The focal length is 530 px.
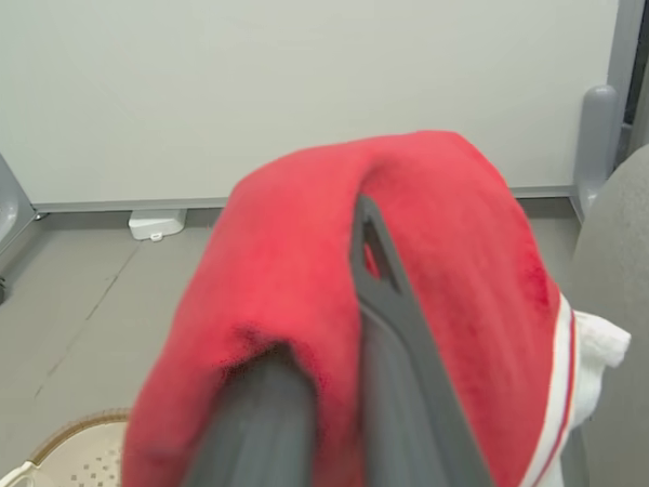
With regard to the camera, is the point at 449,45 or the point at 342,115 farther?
the point at 342,115

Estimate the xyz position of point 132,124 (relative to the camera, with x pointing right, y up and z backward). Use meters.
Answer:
(-0.294, 0.181, -0.796)

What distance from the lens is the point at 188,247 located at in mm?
913

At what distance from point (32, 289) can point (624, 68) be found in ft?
3.12

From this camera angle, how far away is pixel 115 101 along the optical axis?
0.77 meters

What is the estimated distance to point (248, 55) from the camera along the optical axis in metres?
0.69

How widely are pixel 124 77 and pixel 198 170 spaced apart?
17.8 cm

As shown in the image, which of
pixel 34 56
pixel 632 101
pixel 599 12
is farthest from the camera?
pixel 34 56

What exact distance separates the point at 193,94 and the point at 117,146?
6.87 inches

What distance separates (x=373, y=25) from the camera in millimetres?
634

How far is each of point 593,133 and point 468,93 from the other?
180mm

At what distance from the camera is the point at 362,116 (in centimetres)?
72.7

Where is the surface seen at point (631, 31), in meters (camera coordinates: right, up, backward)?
(0.370, 0.254, -0.593)

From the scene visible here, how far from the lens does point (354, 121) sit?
2.410 feet

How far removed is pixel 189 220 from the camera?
96.6 cm

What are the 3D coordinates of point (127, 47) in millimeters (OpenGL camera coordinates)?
(-273, 270, -705)

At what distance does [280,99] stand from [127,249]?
410mm

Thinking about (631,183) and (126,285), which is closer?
(631,183)

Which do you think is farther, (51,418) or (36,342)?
(36,342)

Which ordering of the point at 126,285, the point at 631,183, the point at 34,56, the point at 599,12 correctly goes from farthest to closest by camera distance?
1. the point at 126,285
2. the point at 34,56
3. the point at 599,12
4. the point at 631,183

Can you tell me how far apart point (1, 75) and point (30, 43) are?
0.288 feet

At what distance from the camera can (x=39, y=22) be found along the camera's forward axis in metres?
0.70

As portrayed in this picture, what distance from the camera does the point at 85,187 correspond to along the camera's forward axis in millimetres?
902
